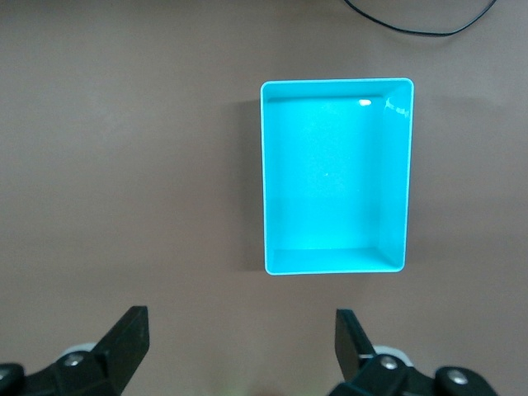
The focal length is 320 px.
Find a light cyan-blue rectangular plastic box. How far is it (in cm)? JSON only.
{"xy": [336, 135], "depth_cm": 60.9}
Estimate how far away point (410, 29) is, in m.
0.58
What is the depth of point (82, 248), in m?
0.65
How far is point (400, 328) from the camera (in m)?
0.68
